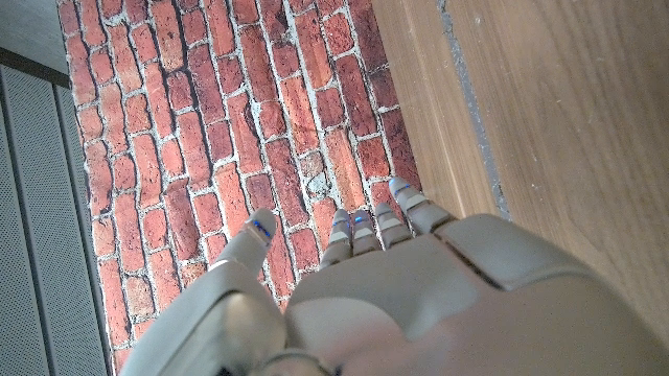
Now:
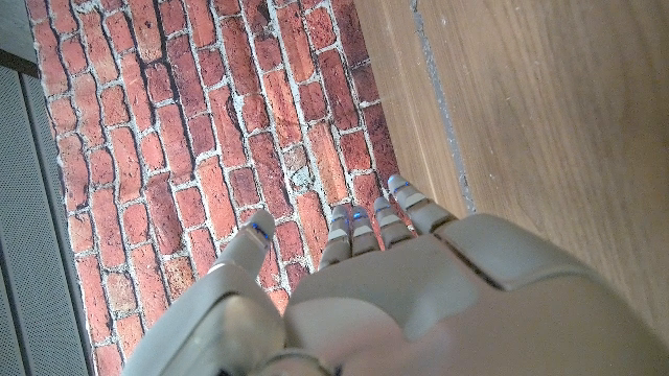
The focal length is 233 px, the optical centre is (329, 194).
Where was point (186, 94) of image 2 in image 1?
[205, 101]
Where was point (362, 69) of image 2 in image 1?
[380, 74]
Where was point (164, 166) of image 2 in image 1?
[183, 172]
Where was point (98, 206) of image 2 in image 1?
[120, 211]
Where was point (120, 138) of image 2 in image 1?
[142, 145]
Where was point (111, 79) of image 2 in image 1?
[135, 88]
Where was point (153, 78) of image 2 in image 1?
[174, 87]
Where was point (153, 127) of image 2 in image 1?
[173, 134]
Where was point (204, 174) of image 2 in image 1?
[221, 181]
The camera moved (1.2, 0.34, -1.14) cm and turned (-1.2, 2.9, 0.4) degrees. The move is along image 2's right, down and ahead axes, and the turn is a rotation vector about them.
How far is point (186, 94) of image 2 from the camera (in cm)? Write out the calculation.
In image 1: (205, 101)
Lens distortion: small, but non-square pixels can throw off triangulation
Depth ~ 56.3 cm
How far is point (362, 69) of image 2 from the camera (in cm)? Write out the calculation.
In image 1: (380, 74)
Lens distortion: small, but non-square pixels can throw off triangulation
Depth ~ 54.0 cm
